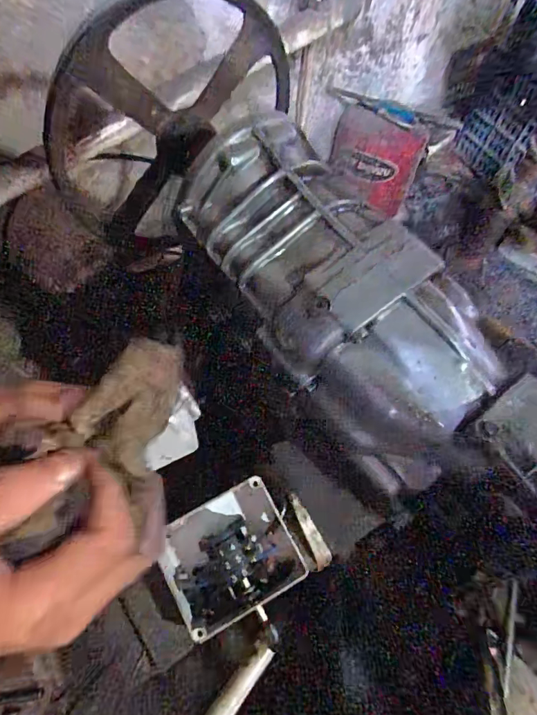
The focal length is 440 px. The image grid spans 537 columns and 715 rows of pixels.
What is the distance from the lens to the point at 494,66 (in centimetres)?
131.9

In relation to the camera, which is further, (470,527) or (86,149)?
(86,149)

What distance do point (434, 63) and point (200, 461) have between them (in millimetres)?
1608

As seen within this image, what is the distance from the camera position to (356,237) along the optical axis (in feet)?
1.364

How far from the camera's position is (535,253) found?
1.360m

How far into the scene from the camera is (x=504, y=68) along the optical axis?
4.268ft

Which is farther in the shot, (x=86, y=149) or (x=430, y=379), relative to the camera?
(x=86, y=149)

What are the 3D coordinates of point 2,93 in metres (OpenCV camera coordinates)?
(-0.509, -0.506, 0.833)

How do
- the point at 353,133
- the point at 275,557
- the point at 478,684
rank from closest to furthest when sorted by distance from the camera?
the point at 478,684, the point at 275,557, the point at 353,133

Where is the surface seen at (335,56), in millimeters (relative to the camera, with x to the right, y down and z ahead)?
(184, -833, 1204)

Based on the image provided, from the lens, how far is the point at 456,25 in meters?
1.370

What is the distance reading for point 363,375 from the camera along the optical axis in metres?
0.394

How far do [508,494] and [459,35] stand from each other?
1575 millimetres

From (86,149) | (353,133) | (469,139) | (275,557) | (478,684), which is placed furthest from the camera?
(469,139)

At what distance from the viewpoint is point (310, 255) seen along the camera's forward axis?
0.416 meters

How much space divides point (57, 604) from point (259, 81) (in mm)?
595

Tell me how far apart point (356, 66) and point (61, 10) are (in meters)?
0.839

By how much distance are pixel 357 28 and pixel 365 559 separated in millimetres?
1298

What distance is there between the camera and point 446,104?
4.943ft

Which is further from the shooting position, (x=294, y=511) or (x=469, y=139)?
(x=469, y=139)

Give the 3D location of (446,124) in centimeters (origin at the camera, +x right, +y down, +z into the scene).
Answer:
(48.9, -64.1, 120.0)

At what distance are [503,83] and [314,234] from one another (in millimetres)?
1358

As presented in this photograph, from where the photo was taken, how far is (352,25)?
1.135m
